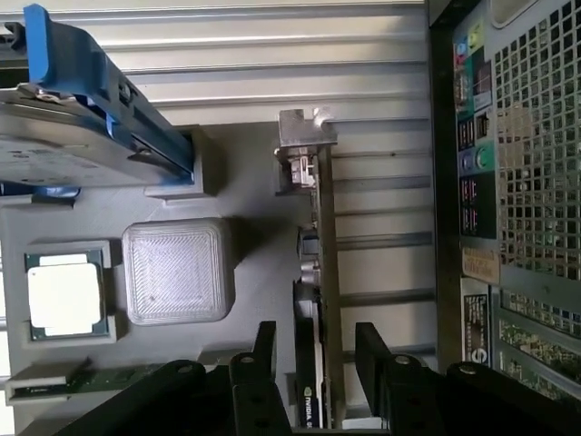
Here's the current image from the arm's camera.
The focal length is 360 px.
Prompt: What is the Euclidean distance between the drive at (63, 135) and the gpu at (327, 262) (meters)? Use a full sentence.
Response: Measured point to point, the drive at (63, 135) and the gpu at (327, 262) are 0.112 m apart.

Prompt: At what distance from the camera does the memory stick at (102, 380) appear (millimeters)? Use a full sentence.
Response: The memory stick at (102, 380) is at a depth of 222 mm.

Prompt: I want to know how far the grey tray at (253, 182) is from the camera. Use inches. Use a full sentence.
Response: From where the picture was taken, the grey tray at (253, 182) is about 9.3 in away.

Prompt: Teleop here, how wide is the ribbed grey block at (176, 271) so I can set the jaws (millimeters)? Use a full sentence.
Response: For the ribbed grey block at (176, 271), the width is 29 mm.

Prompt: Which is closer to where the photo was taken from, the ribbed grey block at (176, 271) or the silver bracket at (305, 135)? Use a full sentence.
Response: Of the ribbed grey block at (176, 271) and the silver bracket at (305, 135), the camera is closer to the ribbed grey block.

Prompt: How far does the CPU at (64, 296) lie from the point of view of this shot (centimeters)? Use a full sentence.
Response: In camera coordinates, the CPU at (64, 296) has a depth of 21.6 cm.

